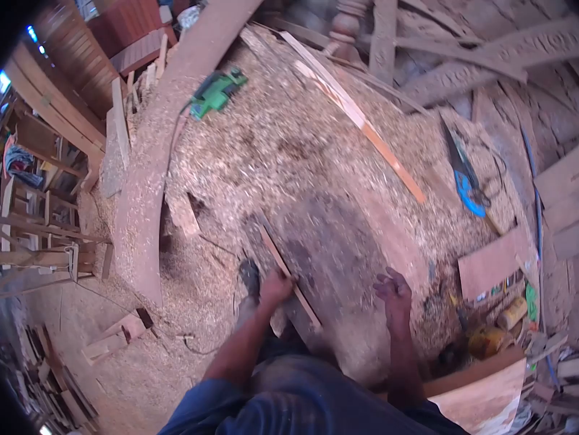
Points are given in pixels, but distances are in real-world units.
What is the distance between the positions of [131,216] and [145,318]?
0.757 meters

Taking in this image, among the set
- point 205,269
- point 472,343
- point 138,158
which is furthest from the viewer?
point 205,269

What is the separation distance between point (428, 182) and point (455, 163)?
5.66 inches

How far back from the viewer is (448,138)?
658 millimetres

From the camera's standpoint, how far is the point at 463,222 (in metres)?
0.641

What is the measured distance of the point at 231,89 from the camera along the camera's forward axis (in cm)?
73.6

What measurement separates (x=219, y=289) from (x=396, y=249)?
1.064 metres

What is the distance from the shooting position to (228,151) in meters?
0.754

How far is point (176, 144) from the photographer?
799 millimetres

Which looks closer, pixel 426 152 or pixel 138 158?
pixel 426 152

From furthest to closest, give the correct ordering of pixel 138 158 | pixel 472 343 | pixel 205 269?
1. pixel 205 269
2. pixel 138 158
3. pixel 472 343

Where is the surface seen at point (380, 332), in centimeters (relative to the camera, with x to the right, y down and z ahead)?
(30.4, 39.3, 63.7)

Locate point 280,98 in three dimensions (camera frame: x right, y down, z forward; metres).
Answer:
(-0.044, -0.469, 0.790)

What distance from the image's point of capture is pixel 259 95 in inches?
30.97

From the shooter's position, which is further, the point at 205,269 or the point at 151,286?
the point at 205,269

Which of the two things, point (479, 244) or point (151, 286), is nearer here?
point (479, 244)

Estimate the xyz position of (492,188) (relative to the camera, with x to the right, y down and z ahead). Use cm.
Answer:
(78.6, -12.4, 59.0)

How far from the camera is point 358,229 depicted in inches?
27.26

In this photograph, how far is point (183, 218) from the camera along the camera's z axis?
77.1 cm

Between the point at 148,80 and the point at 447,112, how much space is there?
5.759 feet

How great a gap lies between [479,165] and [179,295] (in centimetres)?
180.1

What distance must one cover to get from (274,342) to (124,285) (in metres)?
1.324

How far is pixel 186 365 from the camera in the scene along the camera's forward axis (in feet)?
4.018
